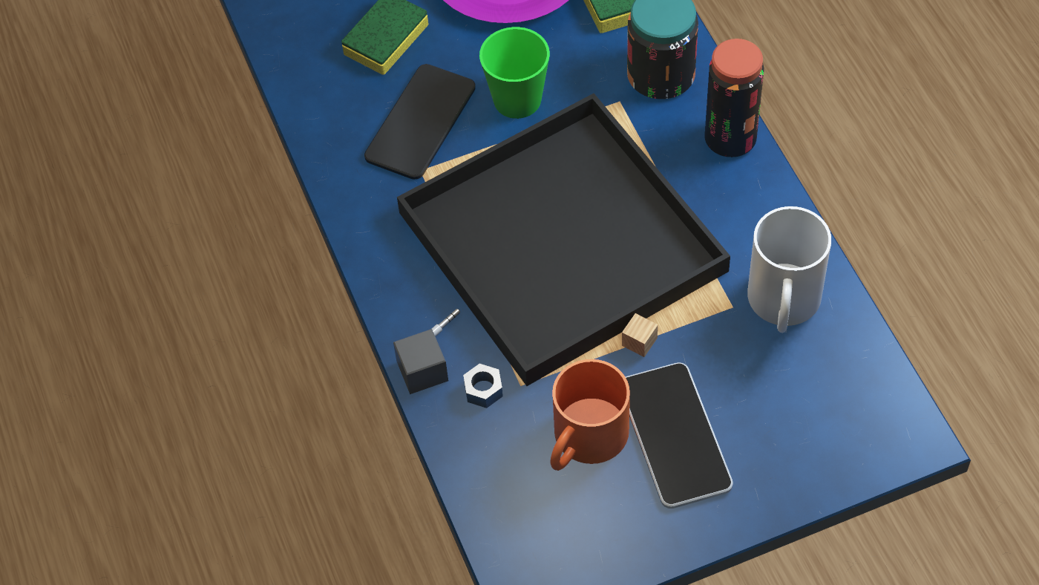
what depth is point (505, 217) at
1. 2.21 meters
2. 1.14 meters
1.
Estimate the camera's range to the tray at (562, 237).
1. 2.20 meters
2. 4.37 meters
1.
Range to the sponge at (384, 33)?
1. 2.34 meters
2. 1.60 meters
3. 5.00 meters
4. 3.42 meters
1.
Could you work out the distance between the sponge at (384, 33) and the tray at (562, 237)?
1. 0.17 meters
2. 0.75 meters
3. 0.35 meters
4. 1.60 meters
3.
